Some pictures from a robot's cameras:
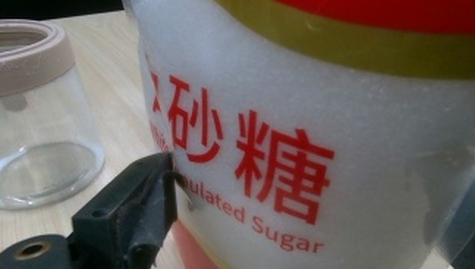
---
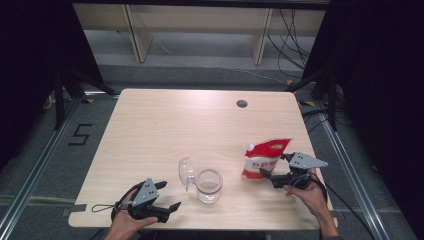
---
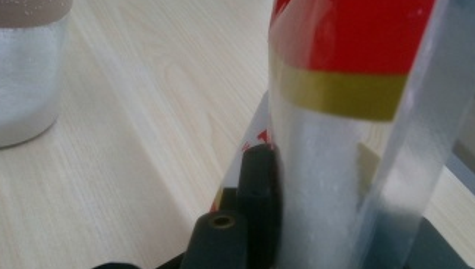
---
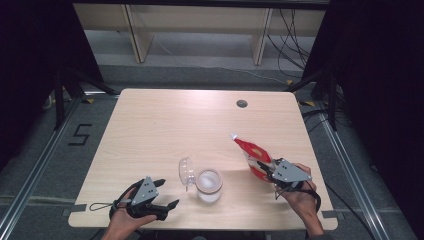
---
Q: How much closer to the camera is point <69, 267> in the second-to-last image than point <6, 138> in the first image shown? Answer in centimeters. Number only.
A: 3.4
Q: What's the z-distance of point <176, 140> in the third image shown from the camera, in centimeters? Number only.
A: 24.4
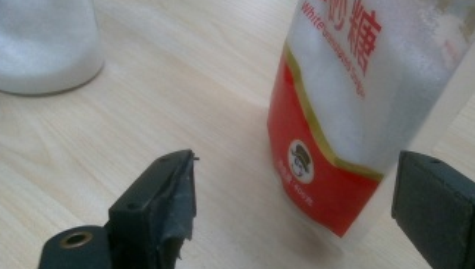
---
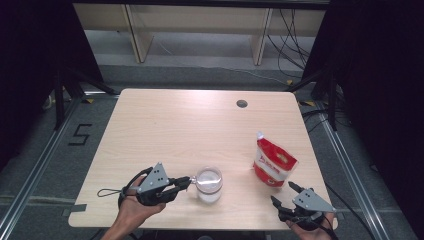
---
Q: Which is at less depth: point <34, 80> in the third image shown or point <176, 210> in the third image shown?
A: point <34, 80> in the third image shown
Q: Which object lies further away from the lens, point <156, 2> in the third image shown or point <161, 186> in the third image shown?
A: point <156, 2> in the third image shown
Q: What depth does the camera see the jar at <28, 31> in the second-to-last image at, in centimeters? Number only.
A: 20.1
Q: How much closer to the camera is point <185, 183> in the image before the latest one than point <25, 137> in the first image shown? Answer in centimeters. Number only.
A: 10.3
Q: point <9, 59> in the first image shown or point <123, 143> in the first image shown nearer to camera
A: point <9, 59> in the first image shown
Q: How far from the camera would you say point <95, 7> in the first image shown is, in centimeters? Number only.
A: 68.2
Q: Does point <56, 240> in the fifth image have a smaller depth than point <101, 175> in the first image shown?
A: yes
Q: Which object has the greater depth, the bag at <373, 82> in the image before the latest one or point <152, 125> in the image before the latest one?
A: point <152, 125> in the image before the latest one
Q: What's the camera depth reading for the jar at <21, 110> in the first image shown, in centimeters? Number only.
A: 17.9
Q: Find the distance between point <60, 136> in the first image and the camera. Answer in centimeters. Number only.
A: 20.3
